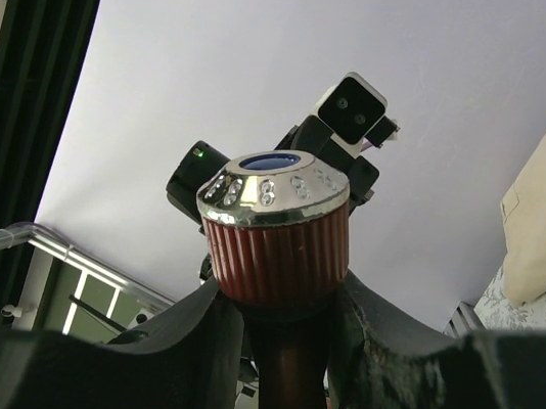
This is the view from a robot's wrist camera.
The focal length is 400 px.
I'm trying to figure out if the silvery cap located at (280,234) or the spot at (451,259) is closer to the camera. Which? silvery cap located at (280,234)
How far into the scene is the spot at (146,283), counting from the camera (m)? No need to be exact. 0.91
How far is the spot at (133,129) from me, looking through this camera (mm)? 847
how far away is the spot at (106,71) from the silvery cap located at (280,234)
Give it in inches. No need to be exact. 34
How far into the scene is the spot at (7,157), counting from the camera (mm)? 2273
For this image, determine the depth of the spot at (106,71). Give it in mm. 837
